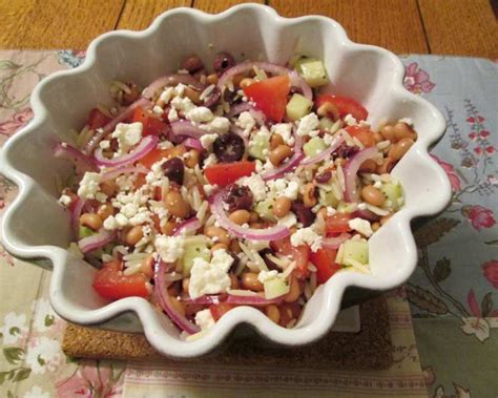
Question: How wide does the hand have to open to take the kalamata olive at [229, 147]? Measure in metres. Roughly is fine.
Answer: around 0.02 m

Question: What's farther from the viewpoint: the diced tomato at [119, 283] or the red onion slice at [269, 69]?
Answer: the red onion slice

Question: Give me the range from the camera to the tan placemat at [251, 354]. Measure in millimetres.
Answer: around 469 mm

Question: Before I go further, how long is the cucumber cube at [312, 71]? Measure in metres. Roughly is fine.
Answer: around 0.02 m

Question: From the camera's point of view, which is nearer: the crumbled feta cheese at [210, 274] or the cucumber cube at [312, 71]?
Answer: the crumbled feta cheese

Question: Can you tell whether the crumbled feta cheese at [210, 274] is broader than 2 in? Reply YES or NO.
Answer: NO

